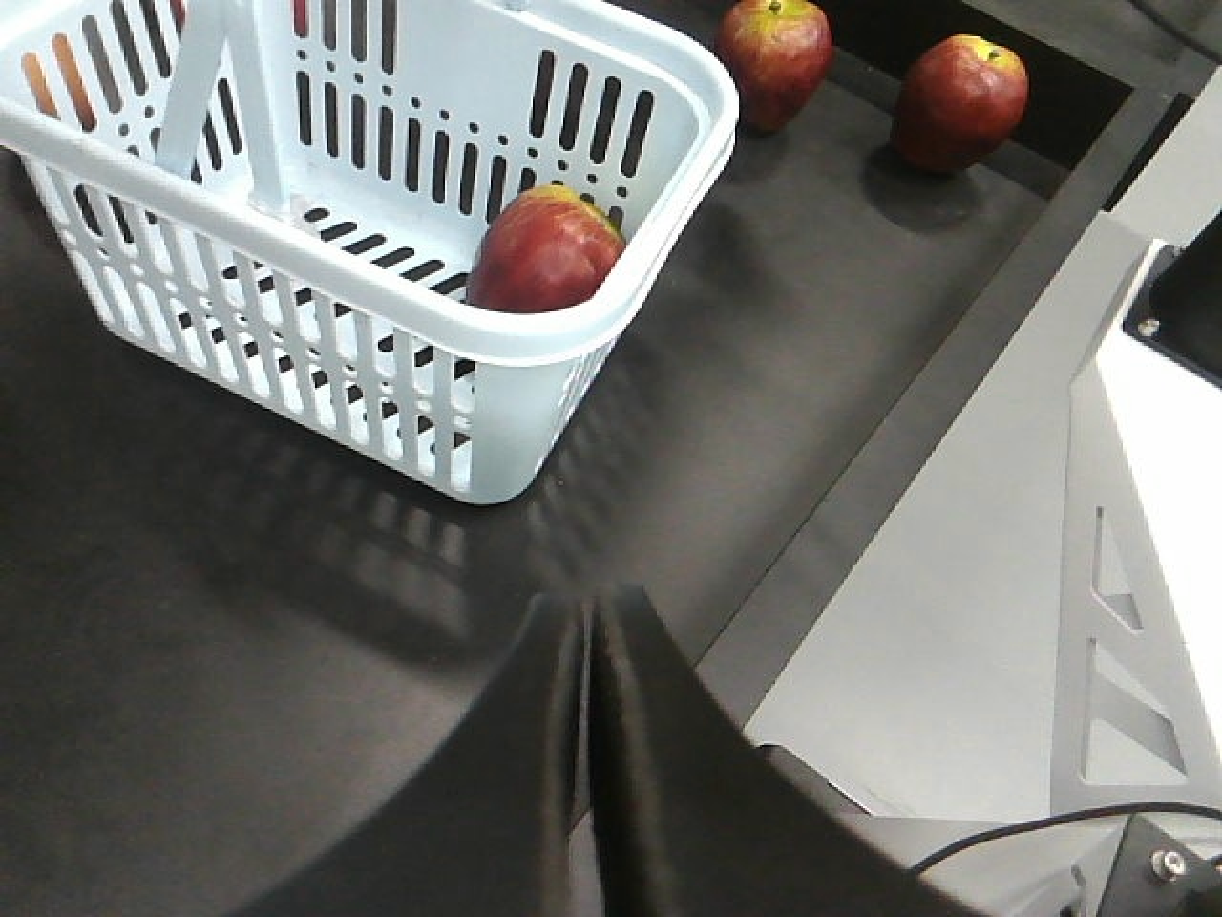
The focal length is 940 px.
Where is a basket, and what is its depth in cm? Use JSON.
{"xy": [476, 362], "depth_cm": 31.4}
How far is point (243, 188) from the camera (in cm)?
49.8
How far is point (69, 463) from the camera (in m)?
0.41
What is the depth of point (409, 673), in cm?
37.8
